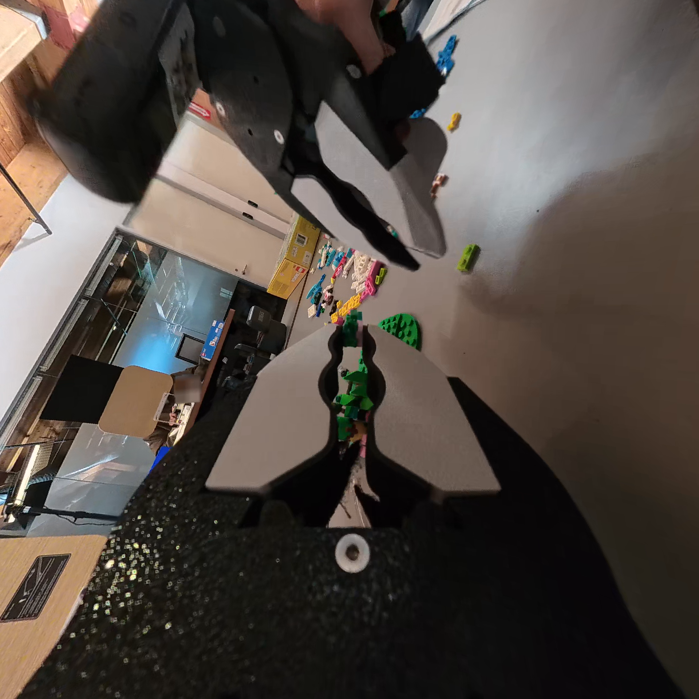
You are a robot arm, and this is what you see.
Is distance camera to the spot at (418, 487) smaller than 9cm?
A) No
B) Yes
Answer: B
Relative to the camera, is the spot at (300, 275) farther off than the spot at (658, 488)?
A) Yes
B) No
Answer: A
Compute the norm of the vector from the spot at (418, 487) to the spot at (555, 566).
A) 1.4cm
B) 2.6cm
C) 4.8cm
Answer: B
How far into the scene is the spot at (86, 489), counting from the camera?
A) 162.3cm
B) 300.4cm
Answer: B
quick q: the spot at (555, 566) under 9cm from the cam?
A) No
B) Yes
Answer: B
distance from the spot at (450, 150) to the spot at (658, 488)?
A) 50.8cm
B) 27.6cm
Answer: B
